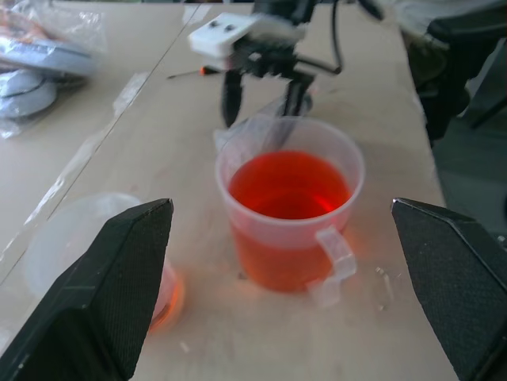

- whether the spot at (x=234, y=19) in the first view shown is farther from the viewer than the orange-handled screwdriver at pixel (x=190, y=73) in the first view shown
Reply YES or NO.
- NO.
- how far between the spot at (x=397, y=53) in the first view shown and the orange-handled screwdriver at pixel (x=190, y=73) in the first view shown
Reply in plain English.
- Looks like 34.5 cm.
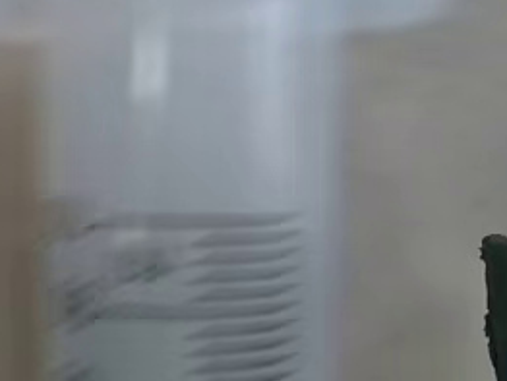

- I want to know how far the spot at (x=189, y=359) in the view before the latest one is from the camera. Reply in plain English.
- Looks like 21.2 cm.
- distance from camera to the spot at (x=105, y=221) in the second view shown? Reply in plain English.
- Depth: 9.7 cm.
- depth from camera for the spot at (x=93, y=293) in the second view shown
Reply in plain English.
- Estimated at 9.7 cm.
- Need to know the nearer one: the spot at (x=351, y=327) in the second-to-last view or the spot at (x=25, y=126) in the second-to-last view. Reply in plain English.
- That's the spot at (x=351, y=327) in the second-to-last view.
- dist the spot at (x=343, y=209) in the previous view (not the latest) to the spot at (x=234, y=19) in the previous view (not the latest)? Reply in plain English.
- About 16.3 cm.
